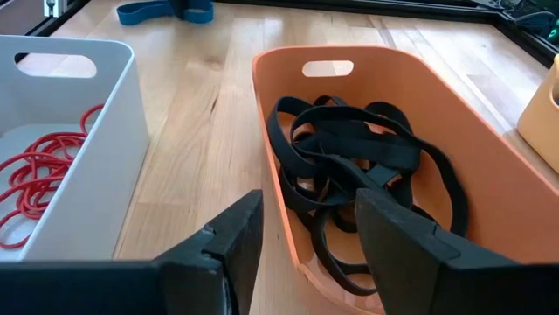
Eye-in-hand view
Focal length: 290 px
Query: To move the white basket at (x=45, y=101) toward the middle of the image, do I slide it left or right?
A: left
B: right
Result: B: right
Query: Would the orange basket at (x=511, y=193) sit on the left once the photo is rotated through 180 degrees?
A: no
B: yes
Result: B: yes
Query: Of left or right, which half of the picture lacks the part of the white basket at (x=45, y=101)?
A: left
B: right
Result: B: right
